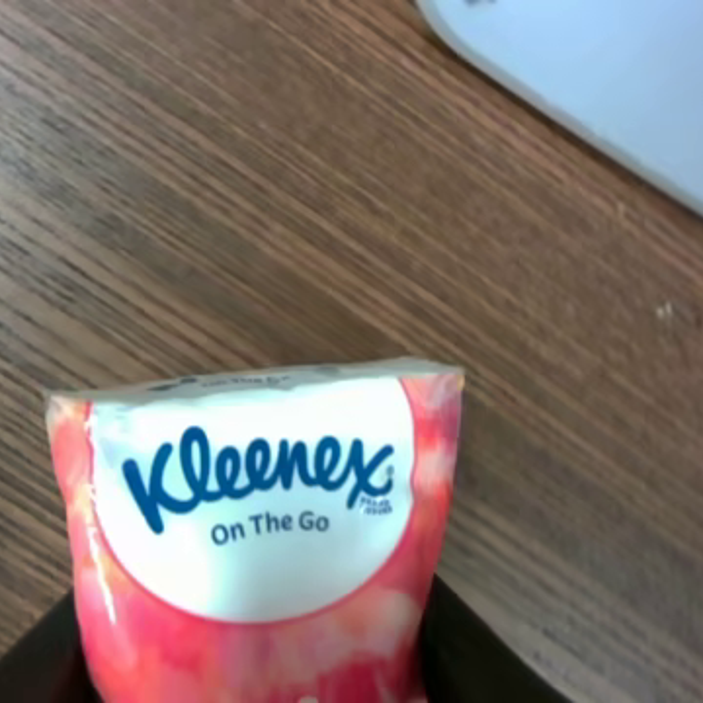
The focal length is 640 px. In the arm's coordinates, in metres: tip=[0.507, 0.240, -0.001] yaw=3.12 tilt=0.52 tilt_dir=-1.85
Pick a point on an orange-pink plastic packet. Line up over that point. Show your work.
Orange-pink plastic packet: pixel (254, 481)
Spot straight below the gripper: (262, 581)
Gap right in the picture ≈ -0.005 m
Gap up in the picture ≈ 0.020 m
Picture right, in the arm's axes = (cos(yaw), sin(yaw)) = (cos(3.12), sin(3.12)) = (-1.000, 0.022)
Picture up, in the arm's axes = (-sin(yaw), cos(yaw)) = (-0.022, -1.000)
Move = gap right * picture right + gap up * picture up = -0.005 * (-1.000, 0.022) + 0.020 * (-0.022, -1.000) = (0.005, -0.020) m
New position = tip + move = (0.507, 0.240) + (0.005, -0.020) = (0.512, 0.220) m
Distance to move = sqrt(0.005^2 + (-0.020)^2) = 0.021 m
Lined up before moving (within 0.02 m)? 0.021 >= 0.02, so no
